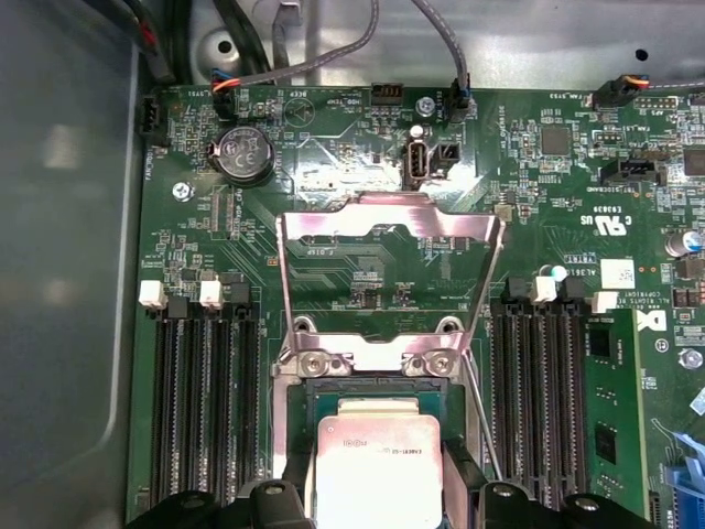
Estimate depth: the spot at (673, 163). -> 17.4 centimeters
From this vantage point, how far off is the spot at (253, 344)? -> 16.1 centimeters
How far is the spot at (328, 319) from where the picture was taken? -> 16.5 centimeters
